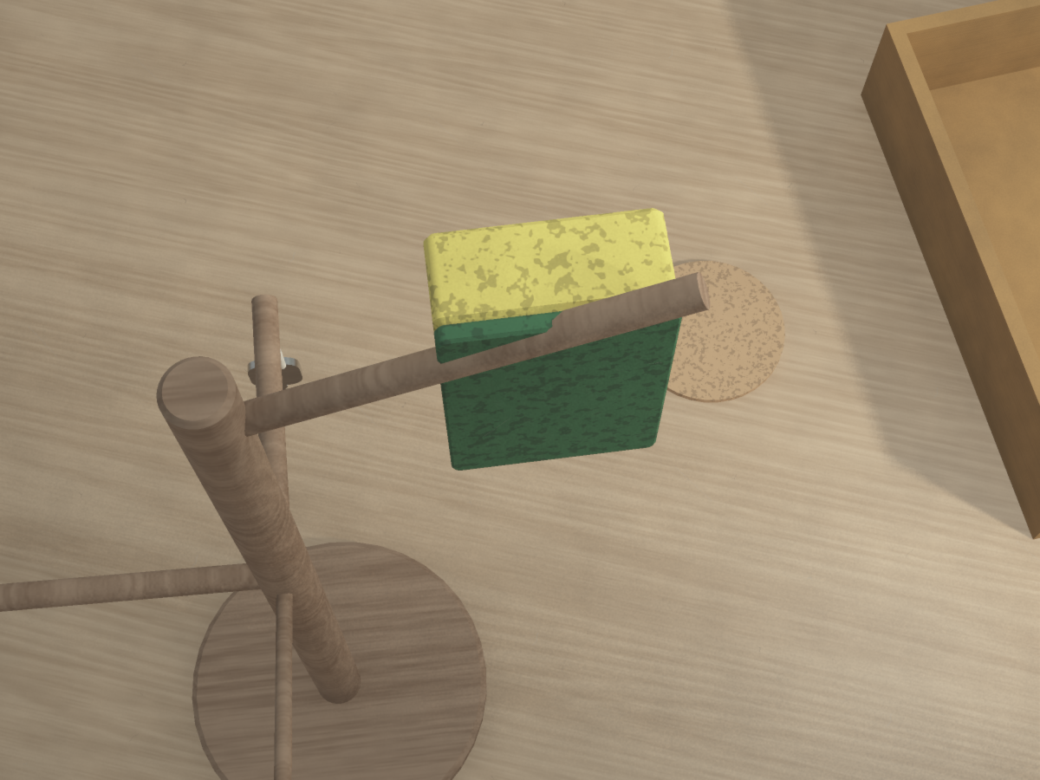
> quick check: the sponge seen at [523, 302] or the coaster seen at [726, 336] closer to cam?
the sponge
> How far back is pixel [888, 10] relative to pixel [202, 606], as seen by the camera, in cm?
15.0 cm
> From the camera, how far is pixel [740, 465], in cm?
90.1 cm
